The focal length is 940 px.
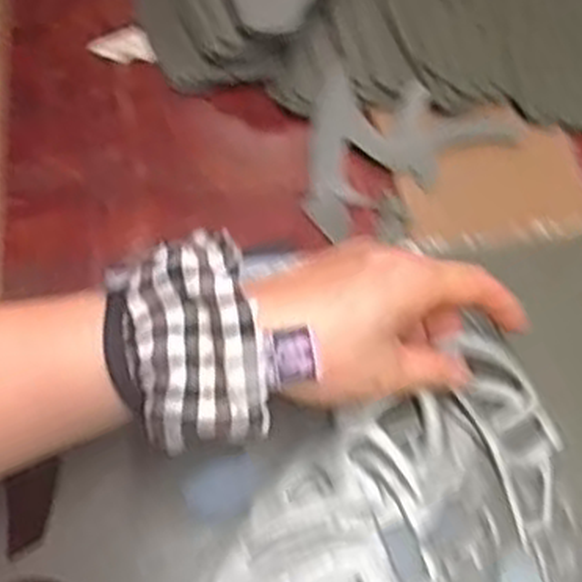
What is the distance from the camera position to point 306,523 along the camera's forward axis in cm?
42.1

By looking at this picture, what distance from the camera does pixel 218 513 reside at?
1.421 feet

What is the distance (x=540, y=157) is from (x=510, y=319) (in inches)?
7.05

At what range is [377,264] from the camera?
392 millimetres

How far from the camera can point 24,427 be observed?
0.373 m

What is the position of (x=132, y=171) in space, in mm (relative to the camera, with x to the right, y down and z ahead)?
(-95, -72, 567)

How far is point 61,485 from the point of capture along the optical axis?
0.433 m

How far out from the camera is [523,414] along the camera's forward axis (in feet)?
1.448

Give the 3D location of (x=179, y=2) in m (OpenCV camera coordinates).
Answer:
(-0.074, -0.190, 0.611)

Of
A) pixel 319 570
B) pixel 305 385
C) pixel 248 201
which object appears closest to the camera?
pixel 305 385

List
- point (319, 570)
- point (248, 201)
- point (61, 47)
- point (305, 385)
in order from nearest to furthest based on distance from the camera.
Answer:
point (305, 385)
point (319, 570)
point (248, 201)
point (61, 47)

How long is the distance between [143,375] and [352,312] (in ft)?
0.284

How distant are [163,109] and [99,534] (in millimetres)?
277

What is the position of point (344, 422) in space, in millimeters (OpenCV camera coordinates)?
(25, 61, 440)

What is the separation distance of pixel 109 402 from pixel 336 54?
29.4 cm

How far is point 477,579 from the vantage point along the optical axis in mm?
412

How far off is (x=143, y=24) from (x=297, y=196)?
0.175 metres

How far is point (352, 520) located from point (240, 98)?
0.938 ft

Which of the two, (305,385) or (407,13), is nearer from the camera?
(305,385)

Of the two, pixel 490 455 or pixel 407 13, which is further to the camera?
pixel 407 13

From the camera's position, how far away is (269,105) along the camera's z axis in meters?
0.589

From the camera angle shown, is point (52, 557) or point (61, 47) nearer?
point (52, 557)

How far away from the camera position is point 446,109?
574 millimetres
